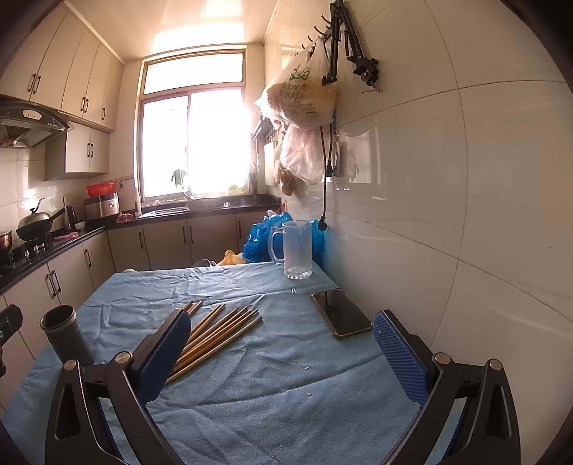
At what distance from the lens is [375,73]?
380 millimetres

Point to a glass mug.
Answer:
(295, 249)

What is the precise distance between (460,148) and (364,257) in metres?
0.413

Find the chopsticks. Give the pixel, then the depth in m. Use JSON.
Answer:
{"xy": [218, 333], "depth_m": 0.367}

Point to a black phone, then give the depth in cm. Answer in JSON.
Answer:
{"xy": [340, 313], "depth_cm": 42.1}

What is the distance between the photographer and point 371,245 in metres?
0.567

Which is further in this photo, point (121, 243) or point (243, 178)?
point (243, 178)

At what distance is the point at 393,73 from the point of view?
13.16 inches

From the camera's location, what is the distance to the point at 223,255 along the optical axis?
1630mm

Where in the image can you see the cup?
(66, 334)

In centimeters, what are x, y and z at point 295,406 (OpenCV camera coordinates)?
(1.7, 20.3, 22.7)

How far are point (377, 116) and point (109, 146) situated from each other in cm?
242.9

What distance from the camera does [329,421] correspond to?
0.653ft

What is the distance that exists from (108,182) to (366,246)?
94.17 inches

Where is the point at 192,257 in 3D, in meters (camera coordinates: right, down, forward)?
(-0.689, 0.075, 1.578)

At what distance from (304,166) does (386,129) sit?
0.408 meters

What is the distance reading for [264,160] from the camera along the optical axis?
1866 mm

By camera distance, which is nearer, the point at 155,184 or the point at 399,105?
the point at 399,105

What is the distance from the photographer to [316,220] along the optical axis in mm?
890

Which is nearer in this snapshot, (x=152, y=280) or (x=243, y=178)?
(x=152, y=280)

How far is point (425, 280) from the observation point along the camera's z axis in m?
0.378
